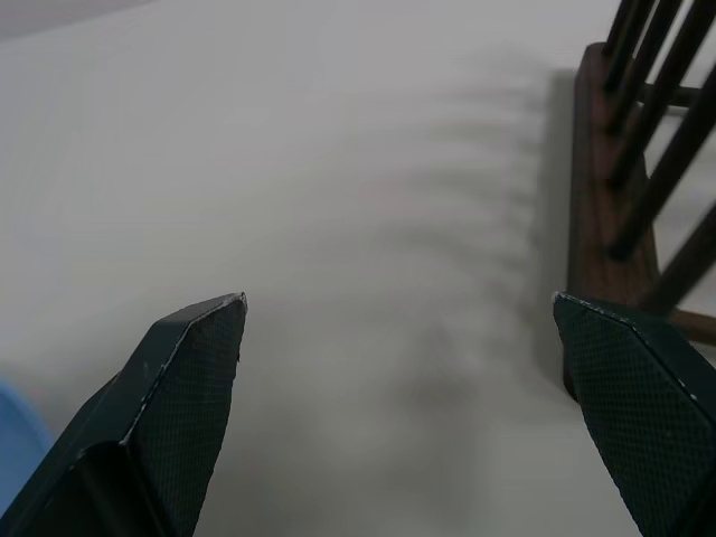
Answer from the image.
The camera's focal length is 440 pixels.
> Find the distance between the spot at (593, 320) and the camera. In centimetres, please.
8.6 centimetres
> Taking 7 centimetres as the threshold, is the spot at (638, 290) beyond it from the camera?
Yes
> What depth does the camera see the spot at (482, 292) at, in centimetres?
15.8 centimetres
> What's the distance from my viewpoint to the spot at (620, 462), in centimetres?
7.6 centimetres
